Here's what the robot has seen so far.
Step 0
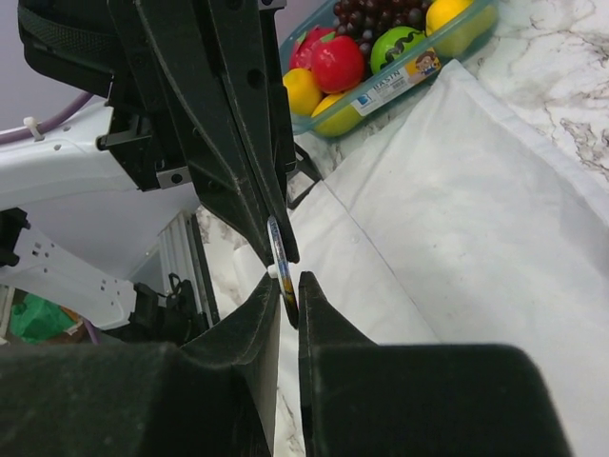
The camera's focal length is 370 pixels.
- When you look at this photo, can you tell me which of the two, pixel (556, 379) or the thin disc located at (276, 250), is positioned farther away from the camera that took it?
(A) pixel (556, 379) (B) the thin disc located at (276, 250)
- (A) pixel (556, 379)
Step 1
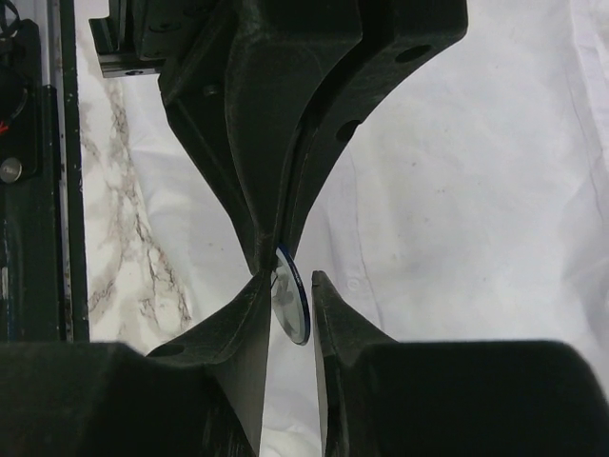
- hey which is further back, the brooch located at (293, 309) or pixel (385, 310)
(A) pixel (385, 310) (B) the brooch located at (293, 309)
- (A) pixel (385, 310)
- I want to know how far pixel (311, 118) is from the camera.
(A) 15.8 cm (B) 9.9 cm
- (B) 9.9 cm
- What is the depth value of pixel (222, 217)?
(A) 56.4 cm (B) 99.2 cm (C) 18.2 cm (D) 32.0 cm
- (D) 32.0 cm
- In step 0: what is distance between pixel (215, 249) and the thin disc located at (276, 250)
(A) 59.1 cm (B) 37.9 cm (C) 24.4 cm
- (A) 59.1 cm
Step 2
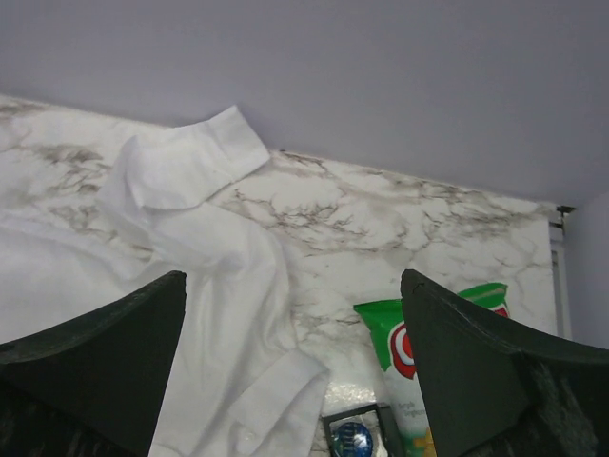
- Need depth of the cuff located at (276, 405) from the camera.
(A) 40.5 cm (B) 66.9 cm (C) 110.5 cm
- (A) 40.5 cm
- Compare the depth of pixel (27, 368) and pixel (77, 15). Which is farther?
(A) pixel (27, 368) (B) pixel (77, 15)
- (B) pixel (77, 15)
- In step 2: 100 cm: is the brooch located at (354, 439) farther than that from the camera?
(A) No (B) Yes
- (A) No
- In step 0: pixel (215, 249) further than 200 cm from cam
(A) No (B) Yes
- (A) No
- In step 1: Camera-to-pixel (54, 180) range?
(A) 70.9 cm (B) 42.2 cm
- (B) 42.2 cm
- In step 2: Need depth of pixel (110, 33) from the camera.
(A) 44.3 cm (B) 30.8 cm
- (A) 44.3 cm
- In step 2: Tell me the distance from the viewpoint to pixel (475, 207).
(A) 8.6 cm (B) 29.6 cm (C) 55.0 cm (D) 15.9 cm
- (C) 55.0 cm
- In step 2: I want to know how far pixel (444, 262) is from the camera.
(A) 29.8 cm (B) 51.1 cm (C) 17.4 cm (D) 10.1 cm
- (B) 51.1 cm
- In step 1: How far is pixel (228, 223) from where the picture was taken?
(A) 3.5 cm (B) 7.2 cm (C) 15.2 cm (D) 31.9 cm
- (D) 31.9 cm
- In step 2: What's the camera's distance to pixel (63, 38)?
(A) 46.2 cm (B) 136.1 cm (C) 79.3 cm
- (A) 46.2 cm
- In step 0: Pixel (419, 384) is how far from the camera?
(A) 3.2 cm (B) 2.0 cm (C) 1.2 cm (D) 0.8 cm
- (A) 3.2 cm
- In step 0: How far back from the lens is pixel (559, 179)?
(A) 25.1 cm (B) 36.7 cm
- (B) 36.7 cm
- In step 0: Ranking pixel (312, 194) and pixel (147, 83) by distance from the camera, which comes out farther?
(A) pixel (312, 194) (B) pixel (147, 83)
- (A) pixel (312, 194)
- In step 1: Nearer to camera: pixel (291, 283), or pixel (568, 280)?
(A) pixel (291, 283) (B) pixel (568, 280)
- (A) pixel (291, 283)
